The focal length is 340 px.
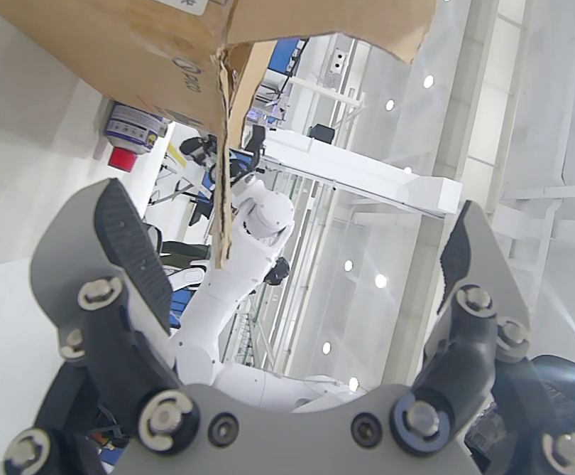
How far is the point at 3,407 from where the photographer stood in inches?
17.07

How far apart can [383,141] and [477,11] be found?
2.601 metres

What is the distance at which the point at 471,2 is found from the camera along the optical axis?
4835 millimetres

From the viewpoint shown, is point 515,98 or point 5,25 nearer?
point 5,25

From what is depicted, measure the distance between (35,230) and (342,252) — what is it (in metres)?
6.451

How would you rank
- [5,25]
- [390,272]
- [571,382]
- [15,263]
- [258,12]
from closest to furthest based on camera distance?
[258,12], [5,25], [15,263], [571,382], [390,272]

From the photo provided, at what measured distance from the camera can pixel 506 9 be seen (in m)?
4.525

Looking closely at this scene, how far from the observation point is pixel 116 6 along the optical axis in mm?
165

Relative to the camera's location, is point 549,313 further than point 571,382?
Yes

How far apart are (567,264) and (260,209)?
488.0 centimetres

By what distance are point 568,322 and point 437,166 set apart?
2753 mm

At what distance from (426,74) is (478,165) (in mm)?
1841

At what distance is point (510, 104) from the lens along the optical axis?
474.9cm

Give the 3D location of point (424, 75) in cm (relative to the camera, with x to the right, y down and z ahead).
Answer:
(237.3, -280.0, 548.3)

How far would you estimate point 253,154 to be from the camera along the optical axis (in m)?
0.717

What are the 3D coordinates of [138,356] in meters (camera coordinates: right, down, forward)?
(-0.031, 0.025, 0.075)

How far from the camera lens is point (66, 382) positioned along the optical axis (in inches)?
3.25

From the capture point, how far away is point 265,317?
6883 mm

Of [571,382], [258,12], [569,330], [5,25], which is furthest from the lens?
[569,330]

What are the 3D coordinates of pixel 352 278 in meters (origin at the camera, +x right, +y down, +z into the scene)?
(1.224, 0.753, 6.475)

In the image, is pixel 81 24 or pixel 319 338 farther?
pixel 319 338

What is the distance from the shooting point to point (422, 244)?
5521 millimetres

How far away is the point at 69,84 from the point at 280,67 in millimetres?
4160
